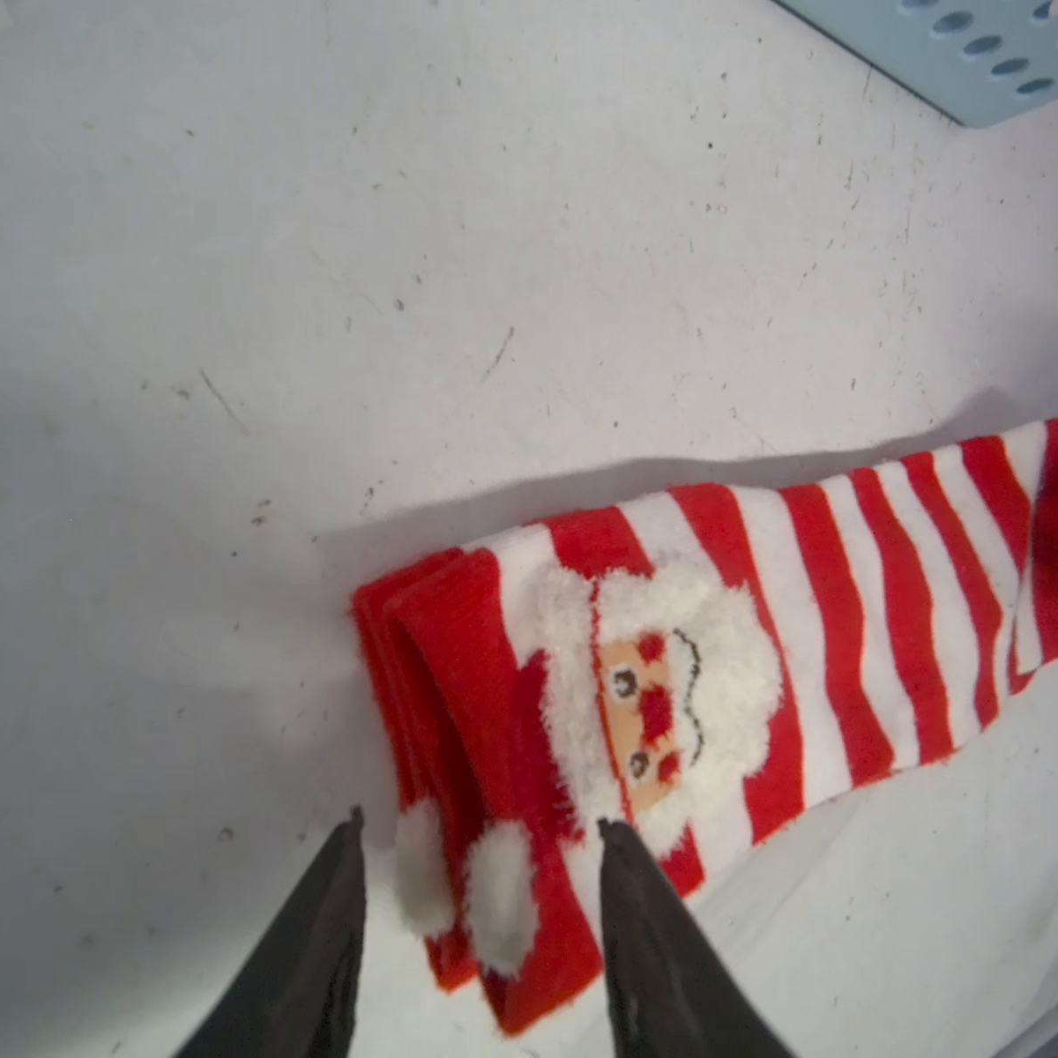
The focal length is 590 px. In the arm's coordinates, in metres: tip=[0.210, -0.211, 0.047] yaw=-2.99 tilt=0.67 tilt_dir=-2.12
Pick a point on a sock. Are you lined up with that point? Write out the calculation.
Sock: pixel (677, 663)
Going straight down, the gripper lands at: (489, 854)
Offset right in the picture ≈ 0.047 m
Offset up in the picture ≈ 0.023 m
Picture right, in the arm's axes = (cos(yaw), sin(yaw)) = (cos(-2.99), sin(-2.99)) = (-0.989, -0.151)
Picture up, in the arm's axes = (-sin(yaw), cos(yaw)) = (0.151, -0.989)
Move = offset right * picture right + offset up * picture up = 0.047 * (-0.989, -0.151) + 0.023 * (0.151, -0.989) = (-0.043, -0.030) m
Target = tip + move = (0.210, -0.211) + (-0.043, -0.030) = (0.167, -0.241) m
Length of the move = sqrt((-0.043)^2 + (-0.030)^2) = 0.052 m
Lined up (within 0.02 m)? 0.052 >= 0.02, so no
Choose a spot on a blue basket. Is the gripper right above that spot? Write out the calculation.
Blue basket: pixel (989, 56)
Going straight down, the gripper lands at: (489, 854)
Offset right in the picture ≈ 0.156 m
Offset up in the picture ≈ 0.172 m
Picture right, in the arm's axes = (cos(yaw), sin(yaw)) = (cos(-2.99), sin(-2.99)) = (-0.989, -0.151)
Picture up, in the arm's axes = (-sin(yaw), cos(yaw)) = (0.151, -0.989)
Move = offset right * picture right + offset up * picture up = 0.156 * (-0.989, -0.151) + 0.172 * (0.151, -0.989) = (-0.128, -0.194) m
Target = tip + move = (0.210, -0.211) + (-0.128, -0.194) = (0.082, -0.405) m
Length of the move = sqrt((-0.128)^2 + (-0.194)^2) = 0.232 m
Lined up (within 0.02 m)? 0.232 >= 0.02, so no
